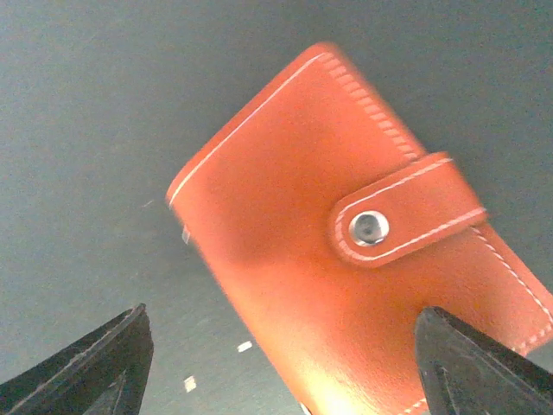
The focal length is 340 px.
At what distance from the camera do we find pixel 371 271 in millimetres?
95

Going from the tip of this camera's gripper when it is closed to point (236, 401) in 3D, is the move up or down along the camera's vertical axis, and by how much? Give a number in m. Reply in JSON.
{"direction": "down", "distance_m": 0.042}

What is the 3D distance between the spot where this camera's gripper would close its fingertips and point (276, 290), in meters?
0.01

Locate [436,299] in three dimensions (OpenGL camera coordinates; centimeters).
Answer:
(4.5, -2.5, -9.1)

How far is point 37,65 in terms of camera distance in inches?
6.46

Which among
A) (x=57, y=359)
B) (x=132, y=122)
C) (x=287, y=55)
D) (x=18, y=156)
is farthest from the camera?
(x=18, y=156)

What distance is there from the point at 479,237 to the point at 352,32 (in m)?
0.08

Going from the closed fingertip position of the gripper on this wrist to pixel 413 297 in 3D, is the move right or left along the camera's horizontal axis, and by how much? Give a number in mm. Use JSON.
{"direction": "right", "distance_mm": 36}

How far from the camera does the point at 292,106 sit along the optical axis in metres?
0.11

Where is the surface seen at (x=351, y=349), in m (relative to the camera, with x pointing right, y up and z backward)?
(0.022, -0.040, -0.096)

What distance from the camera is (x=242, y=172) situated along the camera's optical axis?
0.358 feet

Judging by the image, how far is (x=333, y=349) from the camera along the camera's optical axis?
9.7 cm

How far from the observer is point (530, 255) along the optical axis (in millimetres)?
101

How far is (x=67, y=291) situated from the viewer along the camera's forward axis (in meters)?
0.16

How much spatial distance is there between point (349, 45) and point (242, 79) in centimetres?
4.1

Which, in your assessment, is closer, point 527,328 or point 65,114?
point 527,328

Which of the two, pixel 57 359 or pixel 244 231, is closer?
pixel 57 359

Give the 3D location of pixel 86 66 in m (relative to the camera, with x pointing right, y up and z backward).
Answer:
(-0.086, 0.066, -0.154)

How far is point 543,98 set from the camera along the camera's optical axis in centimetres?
10.0

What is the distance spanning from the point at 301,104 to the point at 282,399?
106mm

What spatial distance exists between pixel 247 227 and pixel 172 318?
6.3 cm

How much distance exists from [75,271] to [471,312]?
0.16 meters

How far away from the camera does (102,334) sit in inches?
2.93

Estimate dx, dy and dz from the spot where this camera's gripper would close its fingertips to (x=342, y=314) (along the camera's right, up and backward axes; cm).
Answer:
(1.7, 0.3, 0.0)

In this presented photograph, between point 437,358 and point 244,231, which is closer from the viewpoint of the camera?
point 437,358

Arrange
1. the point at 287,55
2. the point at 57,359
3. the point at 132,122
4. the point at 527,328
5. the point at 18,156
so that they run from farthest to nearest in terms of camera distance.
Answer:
the point at 18,156, the point at 132,122, the point at 287,55, the point at 527,328, the point at 57,359

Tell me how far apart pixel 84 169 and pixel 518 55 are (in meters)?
0.17
